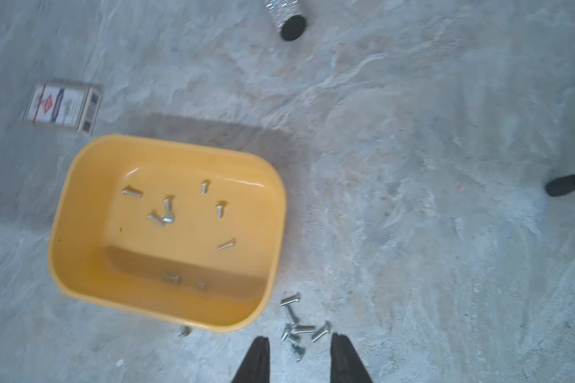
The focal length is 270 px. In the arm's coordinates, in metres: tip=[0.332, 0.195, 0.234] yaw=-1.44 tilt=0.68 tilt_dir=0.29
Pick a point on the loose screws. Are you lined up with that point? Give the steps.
Loose screws: at (303, 329)
Where the gripper would land, going straight down: (325, 281)
Gap right in the picture ≈ -0.025 m
Gap up in the picture ≈ -0.048 m
Picture right, in the arm's axes = (cos(yaw), sin(yaw)) = (cos(-1.44), sin(-1.44)) = (0.130, -0.991)
Picture up, in the arm's axes = (-sin(yaw), cos(yaw)) = (0.991, 0.130)
Move = gap right × picture right + gap up × picture up = -0.025 × (0.130, -0.991) + (-0.048) × (0.991, 0.130) = (-0.051, 0.019) m
Goal = tip + move = (0.332, 0.195) + (-0.051, 0.019) = (0.281, 0.214) m
Distance to move = √((-0.051)² + 0.019²) = 0.054 m
Lined up (within 0.02 m)? 0.054 ≥ 0.02, so no
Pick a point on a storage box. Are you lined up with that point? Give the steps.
Storage box: at (59, 229)
Where the gripper would land, going straight down: (325, 281)
Gap right in the picture ≈ -0.303 m
Gap up in the picture ≈ 0.054 m
Picture right, in the arm's axes = (cos(yaw), sin(yaw)) = (cos(-1.44), sin(-1.44)) = (0.130, -0.991)
Picture up, in the arm's axes = (-sin(yaw), cos(yaw)) = (0.991, 0.130)
Move = gap right × picture right + gap up × picture up = -0.303 × (0.130, -0.991) + 0.054 × (0.991, 0.130) = (0.014, 0.307) m
Goal = tip + move = (0.332, 0.195) + (0.014, 0.307) = (0.346, 0.502) m
Distance to move = √(0.014² + 0.307²) = 0.307 m
Lined up (within 0.02 m)? 0.307 ≥ 0.02, so no
